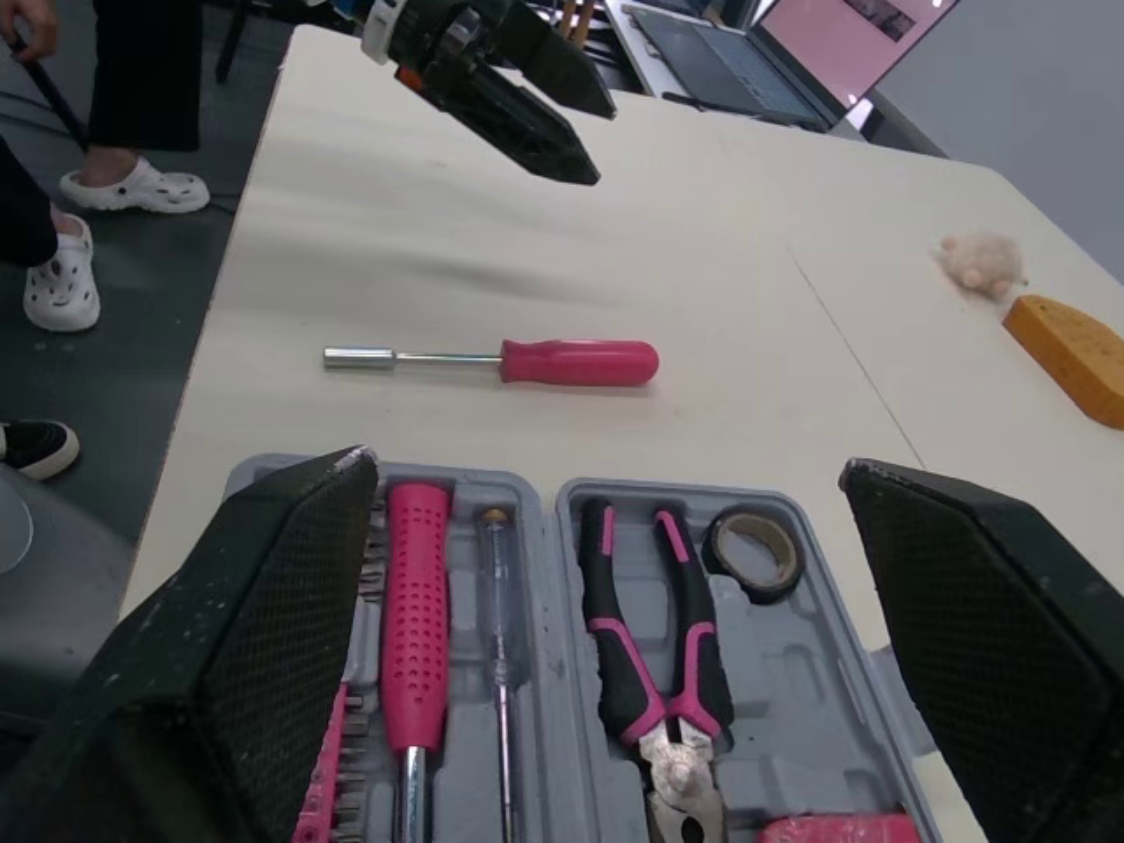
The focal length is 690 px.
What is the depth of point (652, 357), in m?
0.37
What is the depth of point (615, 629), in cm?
25.3
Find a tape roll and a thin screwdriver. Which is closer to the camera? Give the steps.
Tape roll: pixel (740, 518), depth ≈ 30.8 cm
Thin screwdriver: pixel (555, 360), depth ≈ 35.5 cm
Comparison: 30.8 < 35.5
Answer: tape roll
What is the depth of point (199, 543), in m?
0.07
